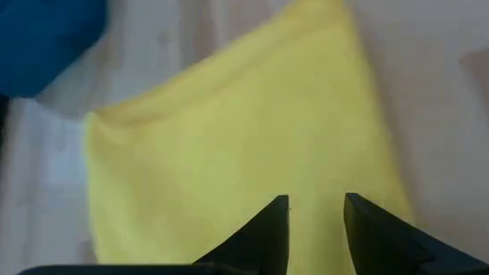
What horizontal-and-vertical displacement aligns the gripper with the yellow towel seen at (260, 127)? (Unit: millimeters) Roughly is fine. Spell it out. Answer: left twenty-five millimetres, up seventeen millimetres
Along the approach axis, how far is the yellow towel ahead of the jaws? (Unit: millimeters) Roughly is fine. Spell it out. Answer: fifty-three millimetres
